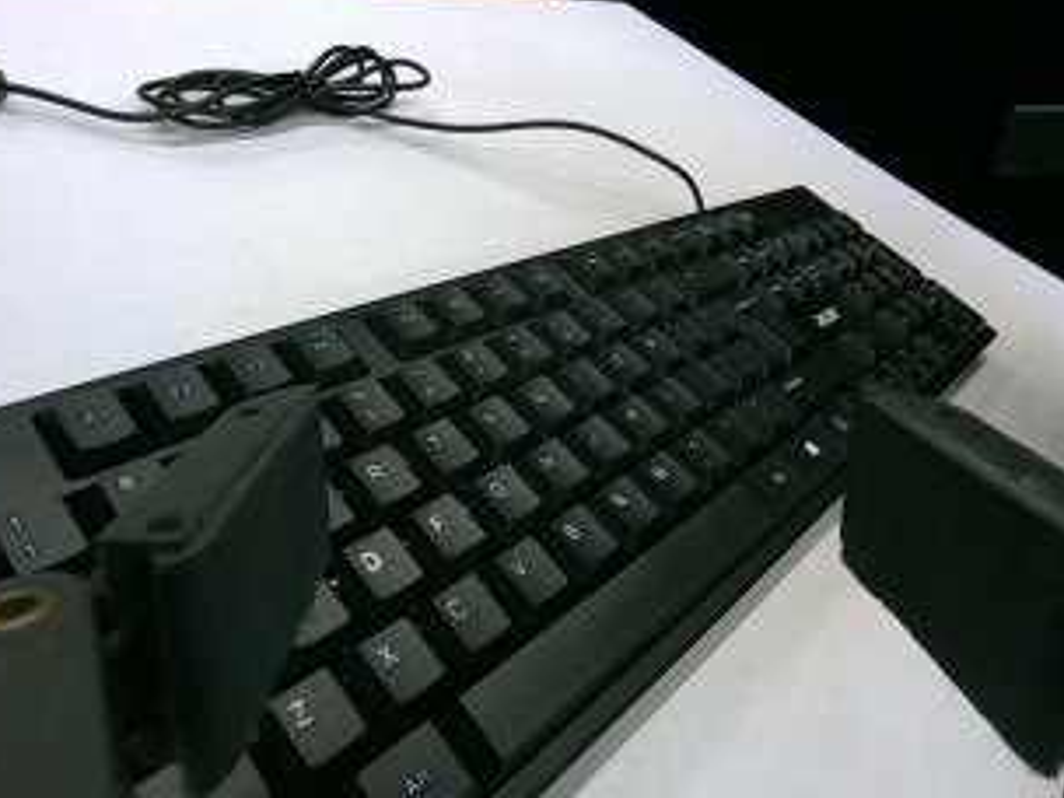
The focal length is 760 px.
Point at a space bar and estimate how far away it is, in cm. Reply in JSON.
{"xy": [544, 684], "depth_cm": 15.7}
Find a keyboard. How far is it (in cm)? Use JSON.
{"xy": [589, 407], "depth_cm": 22.2}
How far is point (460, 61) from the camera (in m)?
0.435
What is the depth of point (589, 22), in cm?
58.4
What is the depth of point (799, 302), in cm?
31.9
